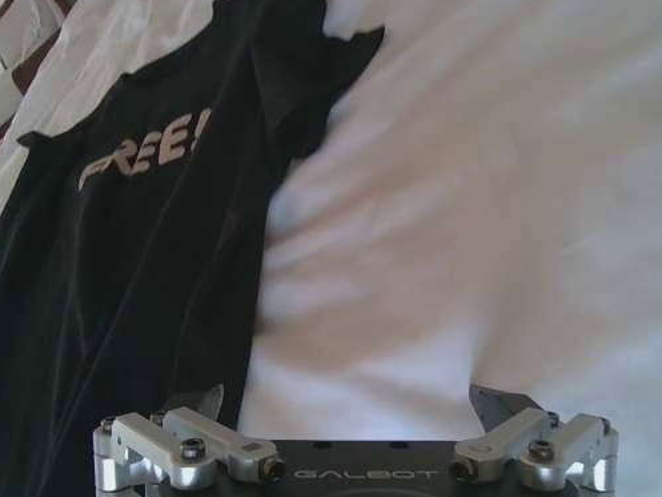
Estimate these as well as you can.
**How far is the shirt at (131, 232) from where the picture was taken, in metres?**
0.455 m

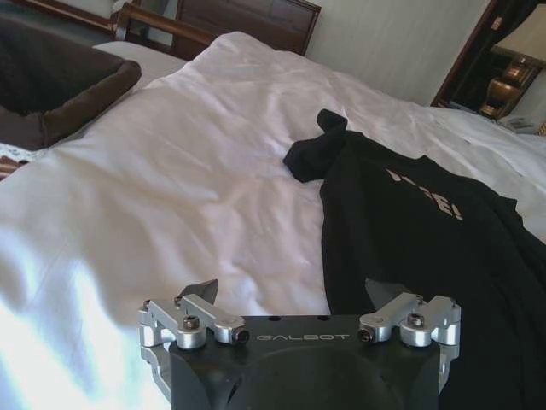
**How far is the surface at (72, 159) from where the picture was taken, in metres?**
0.313 m

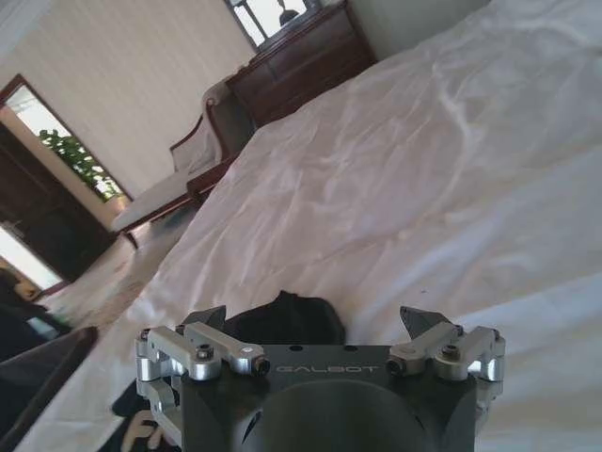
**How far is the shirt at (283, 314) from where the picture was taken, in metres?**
0.506 m

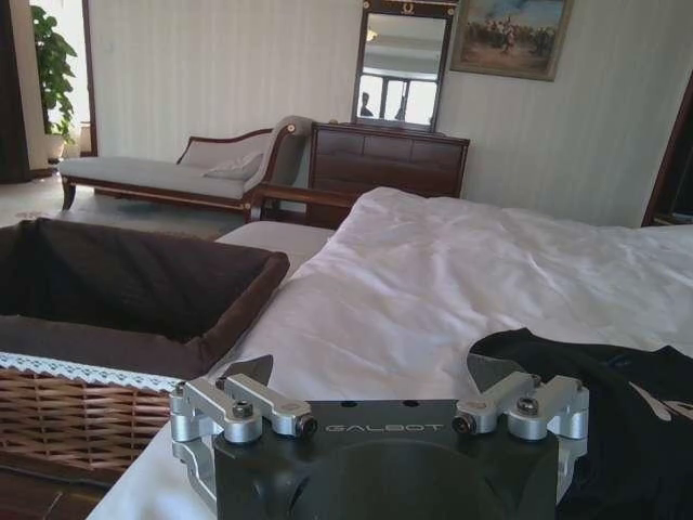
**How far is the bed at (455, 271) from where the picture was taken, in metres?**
0.785 m

